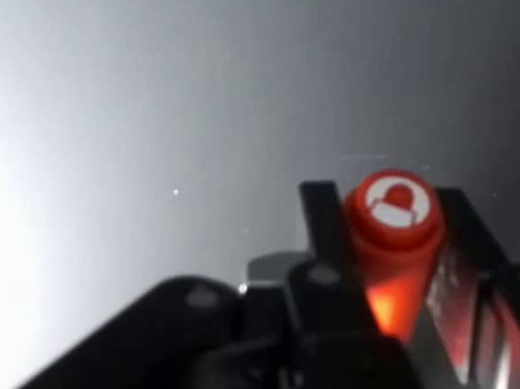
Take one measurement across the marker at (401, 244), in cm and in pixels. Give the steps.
Actual span ≈ 2.9 cm
Edges: (383, 171), (419, 314)
Span in the image = √((419 - 383)² + (314 - 171)²) = 147 px
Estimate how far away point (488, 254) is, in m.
0.139
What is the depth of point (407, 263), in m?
0.153
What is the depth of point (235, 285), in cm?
24.9
